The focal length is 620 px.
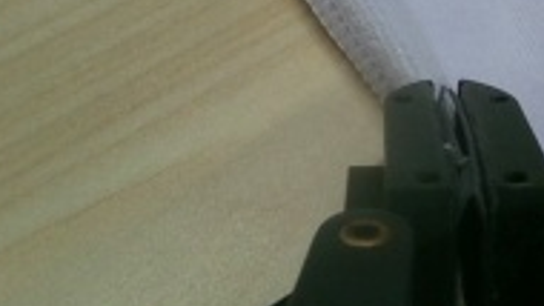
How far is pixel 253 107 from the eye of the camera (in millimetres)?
123

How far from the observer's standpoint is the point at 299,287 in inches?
2.53

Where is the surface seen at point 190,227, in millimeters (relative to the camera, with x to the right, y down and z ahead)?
(-13, 13, 113)

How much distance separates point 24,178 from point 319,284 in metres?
0.068

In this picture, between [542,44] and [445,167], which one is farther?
[542,44]

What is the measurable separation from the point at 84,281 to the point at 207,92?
3.9 centimetres

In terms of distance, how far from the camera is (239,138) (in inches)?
4.73

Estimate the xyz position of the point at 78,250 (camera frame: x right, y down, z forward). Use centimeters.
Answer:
(-3.0, 1.5, 11.0)

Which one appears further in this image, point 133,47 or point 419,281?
point 133,47

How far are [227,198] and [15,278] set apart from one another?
0.113 ft

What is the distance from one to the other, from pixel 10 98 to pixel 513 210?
8.9 cm

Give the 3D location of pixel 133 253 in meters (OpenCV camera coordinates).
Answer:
(-0.022, 0.016, 0.110)

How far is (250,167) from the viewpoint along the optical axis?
0.119 m

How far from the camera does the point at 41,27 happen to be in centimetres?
12.5

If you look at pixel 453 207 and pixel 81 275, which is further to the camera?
pixel 81 275

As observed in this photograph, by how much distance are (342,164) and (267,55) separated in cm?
3.4

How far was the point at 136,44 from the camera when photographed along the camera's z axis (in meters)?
0.125

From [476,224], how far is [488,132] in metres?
0.014

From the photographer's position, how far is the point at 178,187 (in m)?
0.115

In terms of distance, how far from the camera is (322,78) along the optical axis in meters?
0.111

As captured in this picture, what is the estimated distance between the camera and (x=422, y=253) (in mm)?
77
